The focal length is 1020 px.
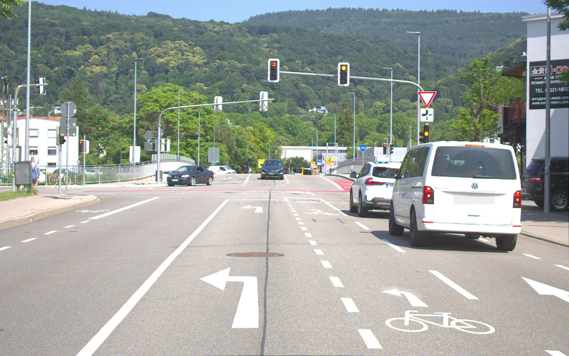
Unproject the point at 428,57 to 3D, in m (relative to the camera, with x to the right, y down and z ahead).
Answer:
(6.49, -5.12, 45.01)

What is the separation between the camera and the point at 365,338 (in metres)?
8.74

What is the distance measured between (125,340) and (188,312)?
1.56m

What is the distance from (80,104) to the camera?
3655 cm

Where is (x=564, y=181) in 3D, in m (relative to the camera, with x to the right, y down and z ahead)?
(9.15, 0.23, 32.91)

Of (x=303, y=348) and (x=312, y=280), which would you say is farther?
(x=312, y=280)

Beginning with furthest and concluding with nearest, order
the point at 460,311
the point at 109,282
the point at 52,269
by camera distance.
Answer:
the point at 52,269 → the point at 109,282 → the point at 460,311

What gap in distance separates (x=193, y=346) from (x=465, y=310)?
3.53m

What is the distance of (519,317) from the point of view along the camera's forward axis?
1008cm

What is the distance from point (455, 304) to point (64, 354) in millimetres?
4613

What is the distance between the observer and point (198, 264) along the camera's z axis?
14398 mm

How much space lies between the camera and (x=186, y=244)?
17.6m

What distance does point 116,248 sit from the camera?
16986mm

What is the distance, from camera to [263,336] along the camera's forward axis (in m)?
8.73

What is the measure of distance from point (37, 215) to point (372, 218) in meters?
8.76

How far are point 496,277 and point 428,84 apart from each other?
32.1 meters

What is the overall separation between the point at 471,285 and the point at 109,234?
9168 millimetres

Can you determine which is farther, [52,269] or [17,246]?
[17,246]

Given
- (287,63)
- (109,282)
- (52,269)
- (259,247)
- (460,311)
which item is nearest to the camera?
(460,311)

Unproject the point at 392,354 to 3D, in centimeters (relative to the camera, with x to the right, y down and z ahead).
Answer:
(87, 142, 804)

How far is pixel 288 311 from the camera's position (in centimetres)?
1006

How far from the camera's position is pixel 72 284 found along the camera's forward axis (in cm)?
1219

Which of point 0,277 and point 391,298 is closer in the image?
point 391,298
